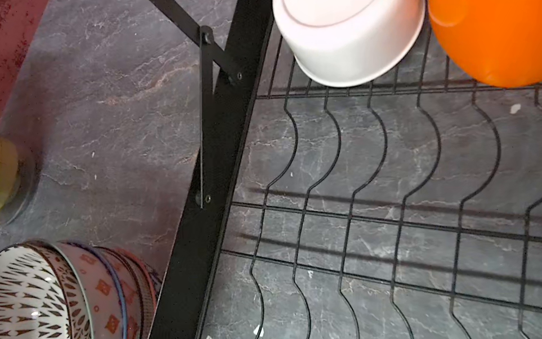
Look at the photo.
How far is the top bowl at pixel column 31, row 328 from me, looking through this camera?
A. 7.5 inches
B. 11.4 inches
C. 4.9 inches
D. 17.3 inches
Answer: B
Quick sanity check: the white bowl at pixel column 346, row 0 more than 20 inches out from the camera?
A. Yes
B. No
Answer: B
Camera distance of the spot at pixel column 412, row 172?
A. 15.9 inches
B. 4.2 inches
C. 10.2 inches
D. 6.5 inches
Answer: C
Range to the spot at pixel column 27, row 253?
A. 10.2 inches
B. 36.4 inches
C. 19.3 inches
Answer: A
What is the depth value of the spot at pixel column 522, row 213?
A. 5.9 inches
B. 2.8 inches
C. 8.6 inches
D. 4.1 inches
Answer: C
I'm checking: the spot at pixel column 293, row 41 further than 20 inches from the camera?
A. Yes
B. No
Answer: B
